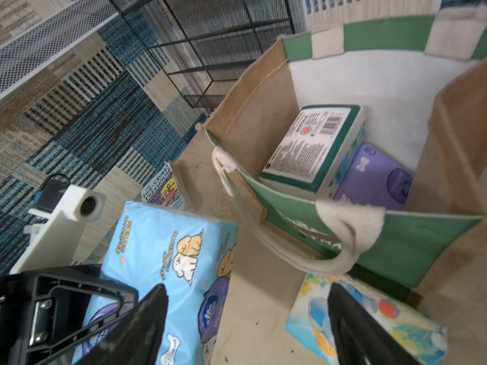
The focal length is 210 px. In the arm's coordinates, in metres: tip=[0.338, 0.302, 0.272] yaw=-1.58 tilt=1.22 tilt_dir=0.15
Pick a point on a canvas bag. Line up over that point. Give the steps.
Canvas bag: pixel (434, 241)
Spot straight below the gripper: (318, 345)
Error right in the image ≈ 0.097 m
Error up in the image ≈ 0.032 m
Image right, in the arm's axes = (cos(yaw), sin(yaw)) = (cos(-1.58), sin(-1.58)) = (-0.009, -1.000)
Image up, in the arm's axes = (-sin(yaw), cos(yaw)) = (1.000, -0.009)
Move = error right · image right + error up · image up = 0.097 · (-0.009, -1.000) + 0.032 · (1.000, -0.009) = (0.031, -0.097) m
New position = tip + move = (0.338, 0.302) + (0.031, -0.097) = (0.369, 0.205) m
Length of the move = √(0.031² + (-0.097)²) = 0.102 m
Lined up to begin with (within 0.02 m)? 0.102 ≥ 0.02, so no
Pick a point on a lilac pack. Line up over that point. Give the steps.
Lilac pack: pixel (376, 178)
Spot straight below the gripper: (318, 345)
Error right in the image ≈ 0.117 m
Error up in the image ≈ 0.166 m
Image right, in the arm's axes = (cos(yaw), sin(yaw)) = (cos(-1.58), sin(-1.58)) = (-0.009, -1.000)
Image up, in the arm's axes = (-sin(yaw), cos(yaw)) = (1.000, -0.009)
Move = error right · image right + error up · image up = 0.117 · (-0.009, -1.000) + 0.166 · (1.000, -0.009) = (0.165, -0.118) m
New position = tip + move = (0.338, 0.302) + (0.165, -0.118) = (0.503, 0.184) m
Length of the move = √(0.165² + (-0.118)²) = 0.203 m
Lined up to begin with (within 0.02 m)? 0.203 ≥ 0.02, so no
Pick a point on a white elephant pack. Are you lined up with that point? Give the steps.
White elephant pack: pixel (403, 320)
Spot straight below the gripper: (318, 345)
Error right in the image ≈ 0.089 m
Error up in the image ≈ 0.016 m
Image right, in the arm's axes = (cos(yaw), sin(yaw)) = (cos(-1.58), sin(-1.58)) = (-0.009, -1.000)
Image up, in the arm's axes = (-sin(yaw), cos(yaw)) = (1.000, -0.009)
Move = error right · image right + error up · image up = 0.089 · (-0.009, -1.000) + 0.016 · (1.000, -0.009) = (0.015, -0.089) m
New position = tip + move = (0.338, 0.302) + (0.015, -0.089) = (0.353, 0.213) m
Length of the move = √(0.015² + (-0.089)²) = 0.090 m
Lined up (within 0.02 m)? 0.090 ≥ 0.02, so no
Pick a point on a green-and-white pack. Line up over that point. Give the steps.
Green-and-white pack: pixel (313, 149)
Spot straight below the gripper: (318, 345)
Error right in the image ≈ 0.047 m, ignoring height (the point only appears left of the landing spot because of the viewpoint)
Error up in the image ≈ 0.180 m
Image right, in the arm's axes = (cos(yaw), sin(yaw)) = (cos(-1.58), sin(-1.58)) = (-0.009, -1.000)
Image up, in the arm's axes = (-sin(yaw), cos(yaw)) = (1.000, -0.009)
Move = error right · image right + error up · image up = 0.047 · (-0.009, -1.000) + 0.180 · (1.000, -0.009) = (0.180, -0.049) m
New position = tip + move = (0.338, 0.302) + (0.180, -0.049) = (0.518, 0.253) m
Length of the move = √(0.180² + (-0.049)²) = 0.187 m
Lined up to begin with (within 0.02 m)? 0.187 ≥ 0.02, so no
